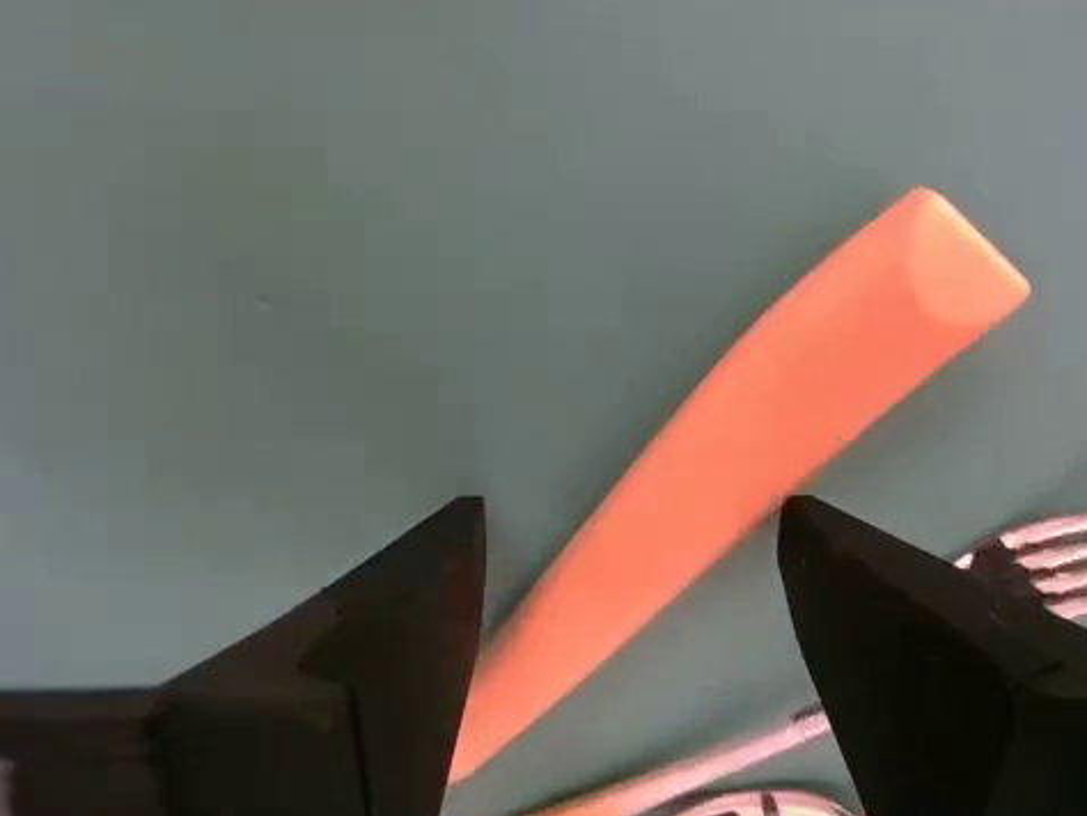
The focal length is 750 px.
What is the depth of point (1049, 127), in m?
0.094
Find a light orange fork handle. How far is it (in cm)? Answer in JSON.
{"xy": [734, 498], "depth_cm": 10.8}
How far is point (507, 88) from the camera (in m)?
0.090
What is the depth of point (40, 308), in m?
0.100
